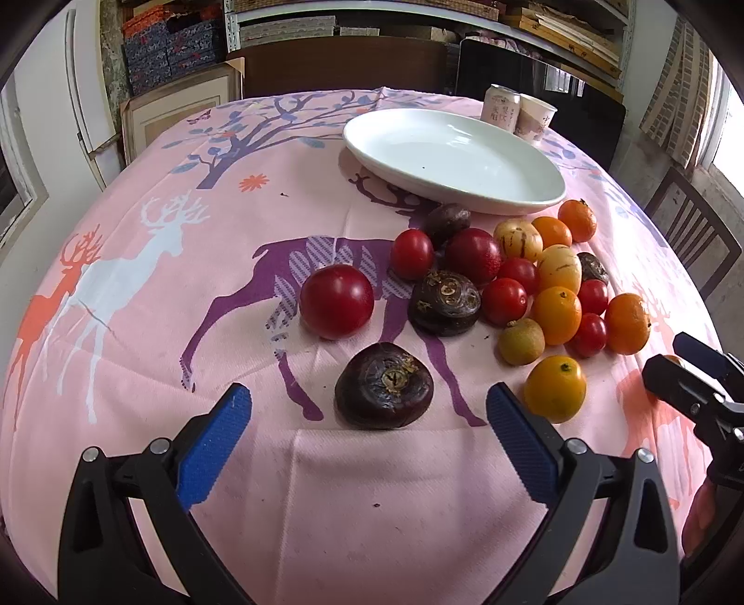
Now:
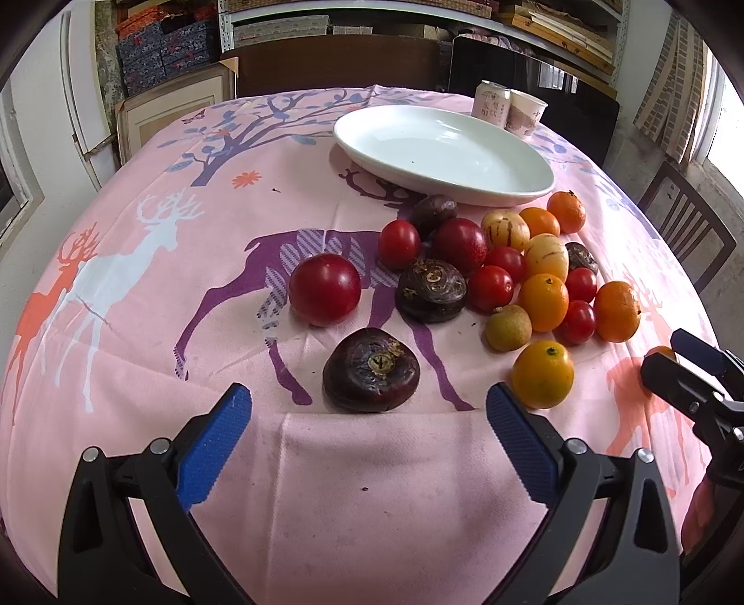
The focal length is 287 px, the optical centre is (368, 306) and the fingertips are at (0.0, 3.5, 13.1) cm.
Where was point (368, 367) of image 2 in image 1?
[382, 384]
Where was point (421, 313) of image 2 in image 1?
[434, 327]
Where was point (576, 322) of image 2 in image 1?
[588, 335]
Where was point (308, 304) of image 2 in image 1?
[319, 316]
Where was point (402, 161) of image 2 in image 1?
[413, 166]
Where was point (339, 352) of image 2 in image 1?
[352, 368]
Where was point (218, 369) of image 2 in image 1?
[225, 381]
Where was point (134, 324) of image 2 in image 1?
[137, 333]
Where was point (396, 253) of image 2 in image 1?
[410, 264]
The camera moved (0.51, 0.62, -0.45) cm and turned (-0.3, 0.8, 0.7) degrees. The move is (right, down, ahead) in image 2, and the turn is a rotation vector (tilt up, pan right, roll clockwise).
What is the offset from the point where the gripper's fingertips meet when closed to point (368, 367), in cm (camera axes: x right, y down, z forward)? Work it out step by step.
Same point in image 1: (382, 384)
Lens distortion: small
Without the rotation = (382, 384) rotated by (0.3, -0.8, -0.7) degrees = (379, 382)
Shift in y = 382 − 367 = 15 px
Pixels from centre = 382 − 306 = 76 px
Depth = (focal length × move down − pixels from centre × move ahead) / shift = (287 × 0.62 − 76 × (-0.45)) / 15 = (177.94 − (-34.2)) / 15 = 212.14 / 15 = 14.1 cm
Right of the camera = (x − centre x) × depth / focal length = (368 − 368) × 14.1 / 287 = 0.0 cm
Down from the camera = (y − centre y) × depth / focal length = (367 − 306) × 14.1 / 287 = 3.0 cm
Offset = (right, down, depth) − fingertips = (0.0, 3.0, 14.1) − (0.0, 3.5, 13.1) = (0.0, -0.5, 1.0) cm
Would the fingertips close on that exact spot? maybe
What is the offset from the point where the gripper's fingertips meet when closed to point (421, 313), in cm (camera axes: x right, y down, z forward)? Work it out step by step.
Same point in image 1: (434, 327)
Lens distortion: small
Without the rotation = (434, 327) rotated by (0.3, -0.8, -0.7) degrees = (430, 325)
Shift in y = 325 − 313 = 12 px
Pixels from centre = 325 − 306 = 19 px
Depth = (focal length × move down − pixels from centre × move ahead) / shift = (287 × 0.62 − 19 × (-0.45)) / 12 = (177.94 − (-8.55)) / 12 = 186.49 / 12 = 15.5 cm
Right of the camera = (x − centre x) × depth / focal length = (421 − 368) × 15.5 / 287 = 2.9 cm
Down from the camera = (y − centre y) × depth / focal length = (313 − 306) × 15.5 / 287 = 0.4 cm
Offset = (right, down, depth) − fingertips = (2.9, 0.4, 15.5) − (0.0, 3.5, 13.1) = (2.9, -3.1, 2.4) cm
Would the fingertips close on that exact spot? no
